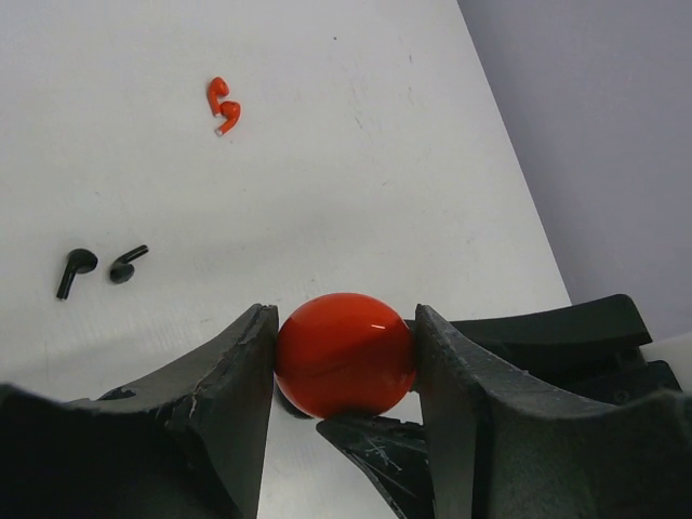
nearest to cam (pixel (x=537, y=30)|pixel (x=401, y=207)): Pixel (x=401, y=207).
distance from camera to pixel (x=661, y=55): 0.511 m.
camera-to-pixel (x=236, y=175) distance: 0.342 m.
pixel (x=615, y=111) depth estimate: 0.559 m.
